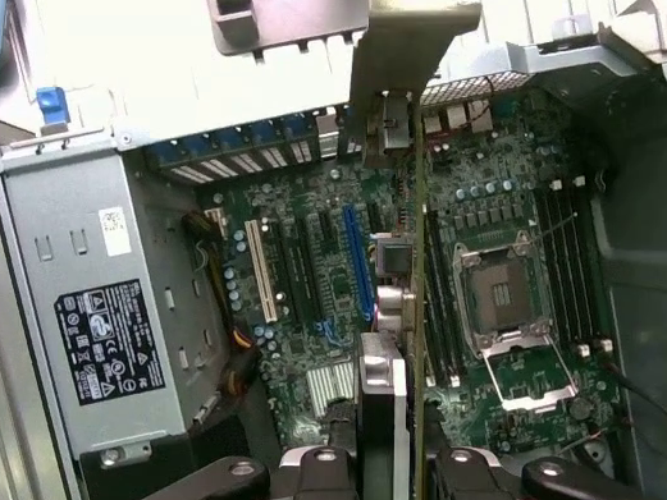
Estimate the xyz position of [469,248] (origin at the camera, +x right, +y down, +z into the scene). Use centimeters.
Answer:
(11.7, -0.1, 43.1)

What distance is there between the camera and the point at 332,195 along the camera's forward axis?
16.97 inches

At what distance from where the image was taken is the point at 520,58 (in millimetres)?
290

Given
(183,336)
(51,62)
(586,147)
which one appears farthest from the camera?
(51,62)

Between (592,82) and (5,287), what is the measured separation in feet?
1.621

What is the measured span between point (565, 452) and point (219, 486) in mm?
449

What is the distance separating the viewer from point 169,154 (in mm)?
320

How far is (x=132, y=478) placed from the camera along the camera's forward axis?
288mm

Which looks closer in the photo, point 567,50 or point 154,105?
point 567,50

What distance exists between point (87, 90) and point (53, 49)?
0.595 feet

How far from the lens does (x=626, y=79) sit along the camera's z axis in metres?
0.310

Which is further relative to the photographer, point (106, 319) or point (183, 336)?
point (183, 336)

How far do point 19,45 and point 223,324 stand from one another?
0.979 feet

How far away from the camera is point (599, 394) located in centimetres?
43.5

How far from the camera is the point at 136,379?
288 millimetres

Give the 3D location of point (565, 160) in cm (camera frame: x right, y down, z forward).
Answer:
(20.1, -7.8, 43.0)

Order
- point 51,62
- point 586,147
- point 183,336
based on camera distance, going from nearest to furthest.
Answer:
1. point 183,336
2. point 586,147
3. point 51,62

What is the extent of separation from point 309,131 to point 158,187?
4.21 inches

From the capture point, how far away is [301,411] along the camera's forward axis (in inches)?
17.08

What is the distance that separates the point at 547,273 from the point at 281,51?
30.4 cm

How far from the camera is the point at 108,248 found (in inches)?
11.27

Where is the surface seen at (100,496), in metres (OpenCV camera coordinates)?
(-0.134, 0.142, 0.288)

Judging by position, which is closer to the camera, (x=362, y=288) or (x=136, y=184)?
(x=136, y=184)
